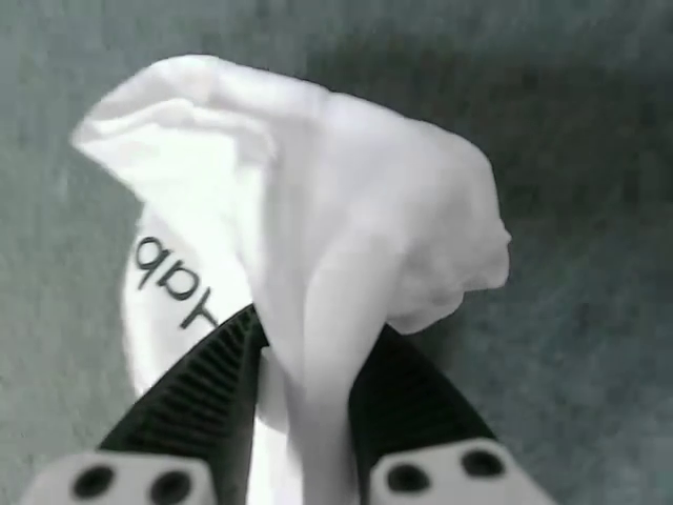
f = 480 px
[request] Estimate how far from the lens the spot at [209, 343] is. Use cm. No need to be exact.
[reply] 11 cm.
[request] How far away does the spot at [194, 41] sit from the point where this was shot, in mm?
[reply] 210 mm.
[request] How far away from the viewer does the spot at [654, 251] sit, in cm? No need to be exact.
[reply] 13 cm.
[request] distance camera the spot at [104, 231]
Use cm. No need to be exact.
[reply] 25 cm.
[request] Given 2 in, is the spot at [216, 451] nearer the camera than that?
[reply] No.
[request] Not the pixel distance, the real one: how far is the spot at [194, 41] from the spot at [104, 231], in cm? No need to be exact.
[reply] 11 cm.
